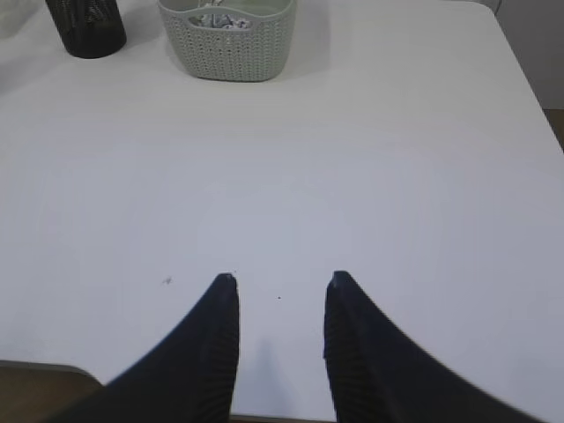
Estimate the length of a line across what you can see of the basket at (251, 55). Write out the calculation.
Real size ≈ 13.6 cm
Edges: (170, 40), (290, 40)
Size in pixels = 290 − 170 = 120 px
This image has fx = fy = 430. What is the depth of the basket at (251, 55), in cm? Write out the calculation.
Distance = focal length × real size ÷ size in pixels = 430 × 13.6 ÷ 120 = 48.7 cm
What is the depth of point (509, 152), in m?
0.459
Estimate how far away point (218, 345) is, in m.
0.087
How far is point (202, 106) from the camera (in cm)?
50.2
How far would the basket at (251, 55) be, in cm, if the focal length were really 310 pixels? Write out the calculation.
Distance = focal length × real size ÷ size in pixels = 310 × 13.6 ÷ 120 = 35.1 cm
